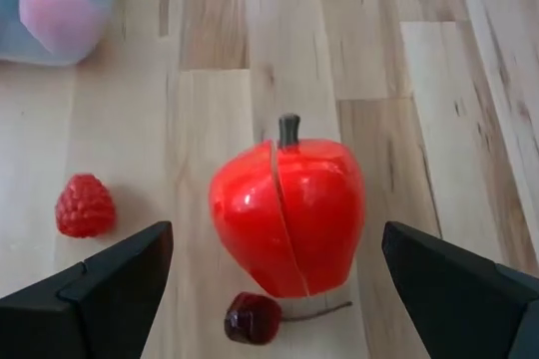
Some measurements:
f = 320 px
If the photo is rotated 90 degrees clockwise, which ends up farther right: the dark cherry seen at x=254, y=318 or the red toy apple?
The red toy apple
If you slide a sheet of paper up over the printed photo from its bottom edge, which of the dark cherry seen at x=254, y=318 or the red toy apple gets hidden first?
The dark cherry
